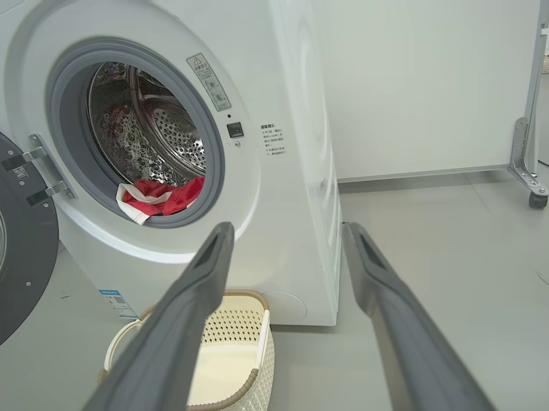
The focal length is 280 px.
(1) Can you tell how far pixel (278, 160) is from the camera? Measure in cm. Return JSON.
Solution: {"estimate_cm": 36.3}
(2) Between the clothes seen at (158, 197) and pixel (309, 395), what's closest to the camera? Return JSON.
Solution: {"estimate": "pixel (309, 395)"}
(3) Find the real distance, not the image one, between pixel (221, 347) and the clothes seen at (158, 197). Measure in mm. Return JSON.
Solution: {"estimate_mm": 323}
